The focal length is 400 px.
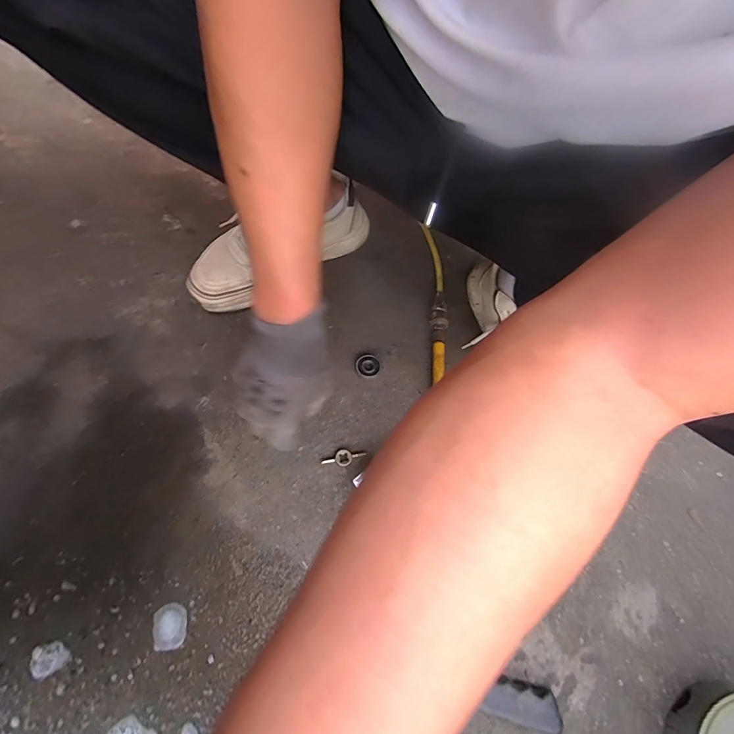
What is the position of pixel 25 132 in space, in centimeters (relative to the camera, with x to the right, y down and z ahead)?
(-56.3, -38.6, 65.6)

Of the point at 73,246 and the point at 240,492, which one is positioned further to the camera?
the point at 73,246

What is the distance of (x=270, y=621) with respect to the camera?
384 millimetres

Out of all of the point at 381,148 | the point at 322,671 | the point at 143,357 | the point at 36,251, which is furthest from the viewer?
the point at 36,251

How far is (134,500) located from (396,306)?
38.8cm

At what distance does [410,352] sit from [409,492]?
381 mm

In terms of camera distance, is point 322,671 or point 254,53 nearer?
point 322,671

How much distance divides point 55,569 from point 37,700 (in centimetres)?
10.6

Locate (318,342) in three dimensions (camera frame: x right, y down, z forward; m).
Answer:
(-0.041, -0.021, 0.333)

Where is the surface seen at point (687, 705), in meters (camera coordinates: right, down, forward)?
(0.293, 0.309, 0.364)

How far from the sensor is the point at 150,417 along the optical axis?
0.47 metres

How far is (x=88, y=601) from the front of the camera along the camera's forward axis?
388mm

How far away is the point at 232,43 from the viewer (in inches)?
8.64

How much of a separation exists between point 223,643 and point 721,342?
1.452 ft

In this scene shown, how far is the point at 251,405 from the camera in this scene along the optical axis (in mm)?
343

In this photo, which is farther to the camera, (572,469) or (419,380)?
(419,380)

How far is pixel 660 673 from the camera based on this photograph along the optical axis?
1.253ft

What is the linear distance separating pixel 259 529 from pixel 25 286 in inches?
18.13

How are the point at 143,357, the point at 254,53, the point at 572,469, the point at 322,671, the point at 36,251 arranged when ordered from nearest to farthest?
the point at 322,671 → the point at 572,469 → the point at 254,53 → the point at 143,357 → the point at 36,251

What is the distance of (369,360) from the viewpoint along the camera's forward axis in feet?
1.64

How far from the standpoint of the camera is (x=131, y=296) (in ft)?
1.75

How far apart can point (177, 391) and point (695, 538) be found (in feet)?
2.07

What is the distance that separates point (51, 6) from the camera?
0.24 meters
